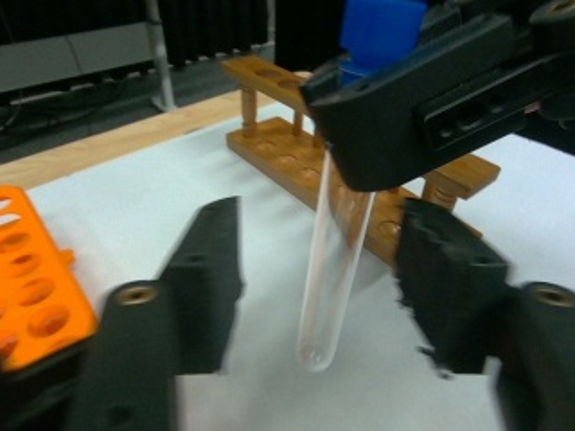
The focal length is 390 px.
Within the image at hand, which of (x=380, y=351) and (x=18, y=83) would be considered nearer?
(x=380, y=351)

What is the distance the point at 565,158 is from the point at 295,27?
45.67 inches

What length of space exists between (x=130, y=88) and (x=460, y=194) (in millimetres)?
2139

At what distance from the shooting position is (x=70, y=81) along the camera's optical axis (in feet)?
6.327

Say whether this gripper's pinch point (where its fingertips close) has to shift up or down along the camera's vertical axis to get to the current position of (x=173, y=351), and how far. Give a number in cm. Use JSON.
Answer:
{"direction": "down", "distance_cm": 1.9}

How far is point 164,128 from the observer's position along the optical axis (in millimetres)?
466

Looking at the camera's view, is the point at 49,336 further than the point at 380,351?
No

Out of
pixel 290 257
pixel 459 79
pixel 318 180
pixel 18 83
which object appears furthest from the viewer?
pixel 18 83

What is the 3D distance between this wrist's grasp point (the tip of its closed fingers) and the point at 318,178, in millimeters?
225

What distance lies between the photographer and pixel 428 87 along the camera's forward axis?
0.247ft

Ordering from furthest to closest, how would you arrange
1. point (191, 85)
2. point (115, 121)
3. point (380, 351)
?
point (191, 85) > point (115, 121) > point (380, 351)

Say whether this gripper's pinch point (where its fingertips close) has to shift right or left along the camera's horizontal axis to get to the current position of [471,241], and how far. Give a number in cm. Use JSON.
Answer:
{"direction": "right", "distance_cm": 2.9}

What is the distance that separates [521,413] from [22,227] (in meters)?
0.255

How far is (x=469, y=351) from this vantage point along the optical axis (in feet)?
0.257

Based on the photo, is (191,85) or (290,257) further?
(191,85)

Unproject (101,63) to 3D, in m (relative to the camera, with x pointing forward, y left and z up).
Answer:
(1.580, 0.761, 0.621)

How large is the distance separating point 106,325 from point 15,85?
1741 mm

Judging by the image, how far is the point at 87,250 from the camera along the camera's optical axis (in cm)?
28.0

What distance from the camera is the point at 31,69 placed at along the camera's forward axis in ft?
4.673

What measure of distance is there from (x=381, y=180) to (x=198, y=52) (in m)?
2.482

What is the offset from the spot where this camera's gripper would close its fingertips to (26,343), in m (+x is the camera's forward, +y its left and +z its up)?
(0.057, 0.124, -0.054)

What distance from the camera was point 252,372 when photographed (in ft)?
0.704

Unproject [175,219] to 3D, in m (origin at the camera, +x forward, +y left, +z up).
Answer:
(0.310, 0.090, -0.004)

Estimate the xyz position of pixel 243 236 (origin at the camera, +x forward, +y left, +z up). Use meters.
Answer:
(0.298, 0.034, -0.016)

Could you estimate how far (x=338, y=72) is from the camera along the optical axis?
8.8 centimetres

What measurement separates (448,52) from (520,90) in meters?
0.017

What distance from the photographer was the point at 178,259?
77 millimetres
